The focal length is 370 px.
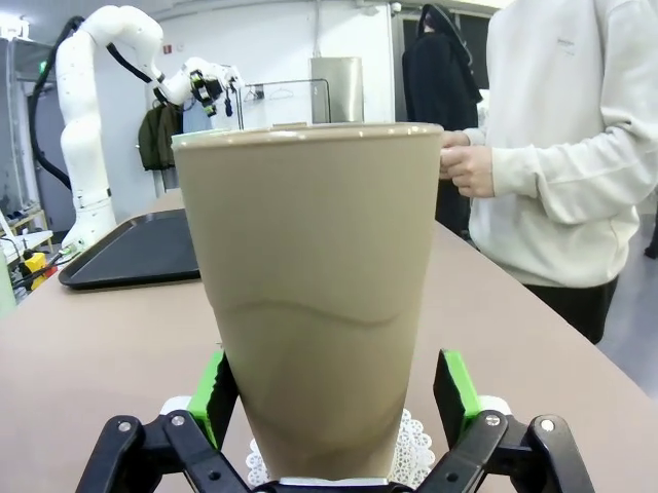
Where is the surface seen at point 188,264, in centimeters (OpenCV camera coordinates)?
(-18.0, 0.9, 44.2)

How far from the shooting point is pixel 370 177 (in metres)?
0.070

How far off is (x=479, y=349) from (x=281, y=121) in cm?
409.4

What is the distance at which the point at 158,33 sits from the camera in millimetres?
879

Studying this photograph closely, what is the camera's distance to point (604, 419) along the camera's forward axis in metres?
0.167

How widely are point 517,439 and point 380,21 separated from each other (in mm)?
4711

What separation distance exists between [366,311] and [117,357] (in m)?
0.267

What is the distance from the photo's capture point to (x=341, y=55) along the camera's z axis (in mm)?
3889

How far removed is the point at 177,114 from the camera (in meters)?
3.502

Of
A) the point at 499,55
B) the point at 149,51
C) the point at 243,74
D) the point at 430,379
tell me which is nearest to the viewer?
the point at 430,379

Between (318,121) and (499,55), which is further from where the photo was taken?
(318,121)

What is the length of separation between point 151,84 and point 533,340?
1.209 m

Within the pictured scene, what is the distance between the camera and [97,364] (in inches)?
10.03

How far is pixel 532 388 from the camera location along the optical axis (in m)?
0.207

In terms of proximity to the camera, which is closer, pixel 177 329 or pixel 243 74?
pixel 177 329

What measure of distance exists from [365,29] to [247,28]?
137.9cm

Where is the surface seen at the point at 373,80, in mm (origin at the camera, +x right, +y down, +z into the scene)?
(478, -2067, 4010)

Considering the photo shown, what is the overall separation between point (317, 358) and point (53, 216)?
527.9cm

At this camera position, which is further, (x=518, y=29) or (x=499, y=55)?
(x=499, y=55)

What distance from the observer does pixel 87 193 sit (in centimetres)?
81.9

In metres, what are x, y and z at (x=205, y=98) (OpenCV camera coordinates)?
(-0.376, -0.469, 0.985)

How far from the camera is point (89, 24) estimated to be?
0.690 meters

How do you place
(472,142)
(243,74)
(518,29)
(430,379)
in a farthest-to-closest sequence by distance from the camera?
(243,74) > (472,142) > (518,29) > (430,379)
